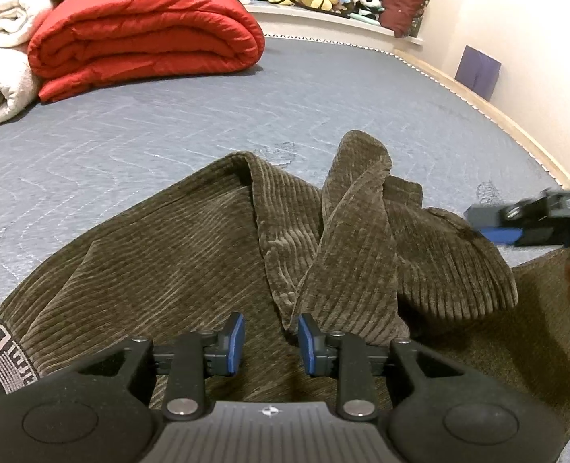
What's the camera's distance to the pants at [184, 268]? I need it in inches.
10.0 in

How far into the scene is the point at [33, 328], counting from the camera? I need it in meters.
0.169 m

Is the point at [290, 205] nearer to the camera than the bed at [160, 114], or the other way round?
the point at [290, 205]

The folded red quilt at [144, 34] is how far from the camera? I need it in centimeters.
50.3 cm

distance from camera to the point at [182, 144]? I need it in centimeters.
41.9 cm

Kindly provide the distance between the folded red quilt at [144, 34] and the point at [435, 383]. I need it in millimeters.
735 mm

